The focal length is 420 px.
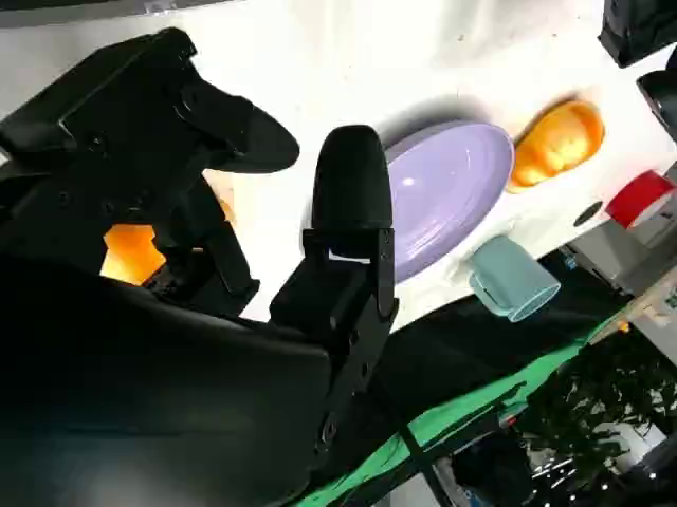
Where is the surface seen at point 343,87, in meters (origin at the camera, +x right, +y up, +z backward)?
(0.003, 0.099, -0.238)

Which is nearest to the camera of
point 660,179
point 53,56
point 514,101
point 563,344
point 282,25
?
point 53,56

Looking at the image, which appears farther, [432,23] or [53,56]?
[432,23]

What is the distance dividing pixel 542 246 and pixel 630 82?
315 millimetres

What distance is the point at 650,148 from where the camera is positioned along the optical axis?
58.9cm

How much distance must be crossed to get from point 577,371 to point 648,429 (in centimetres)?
89.1

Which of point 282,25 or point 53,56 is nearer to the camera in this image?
point 53,56

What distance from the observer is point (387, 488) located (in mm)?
1205

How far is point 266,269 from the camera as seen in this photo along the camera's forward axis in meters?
0.341

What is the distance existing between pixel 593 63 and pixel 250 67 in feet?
1.024

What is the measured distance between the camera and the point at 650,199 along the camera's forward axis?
64.2 centimetres

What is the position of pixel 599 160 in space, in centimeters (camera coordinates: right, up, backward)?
(33.0, 12.4, -52.1)

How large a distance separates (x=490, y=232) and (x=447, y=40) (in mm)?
314

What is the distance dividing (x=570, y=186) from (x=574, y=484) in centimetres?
480.7

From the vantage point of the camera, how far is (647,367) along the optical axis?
3.763m

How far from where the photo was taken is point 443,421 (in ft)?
3.237

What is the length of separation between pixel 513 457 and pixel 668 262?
6.703 feet

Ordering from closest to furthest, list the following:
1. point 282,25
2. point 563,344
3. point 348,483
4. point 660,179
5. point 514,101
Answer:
point 282,25
point 514,101
point 660,179
point 348,483
point 563,344

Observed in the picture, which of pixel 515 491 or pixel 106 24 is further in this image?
pixel 515 491

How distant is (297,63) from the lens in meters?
0.212

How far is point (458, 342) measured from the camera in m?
0.975

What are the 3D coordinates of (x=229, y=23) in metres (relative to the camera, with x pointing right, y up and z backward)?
(-0.048, 0.103, -0.180)

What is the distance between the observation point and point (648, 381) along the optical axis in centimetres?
376.9
